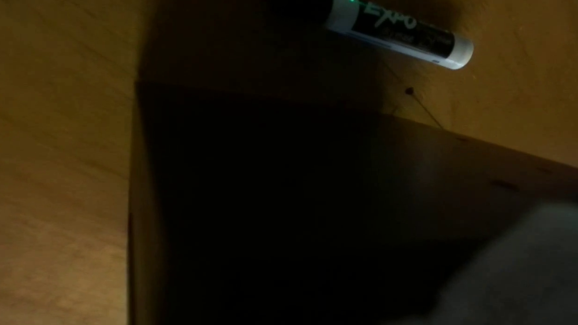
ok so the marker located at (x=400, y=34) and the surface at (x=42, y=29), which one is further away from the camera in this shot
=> The marker located at (x=400, y=34).
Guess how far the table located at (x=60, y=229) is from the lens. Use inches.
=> 5.8 in.
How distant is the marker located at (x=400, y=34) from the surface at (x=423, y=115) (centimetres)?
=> 6.4 cm.
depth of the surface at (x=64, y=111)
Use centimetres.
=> 13.6 cm.
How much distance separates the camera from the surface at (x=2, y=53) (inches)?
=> 4.8 in.
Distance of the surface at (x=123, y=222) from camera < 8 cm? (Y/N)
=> N.
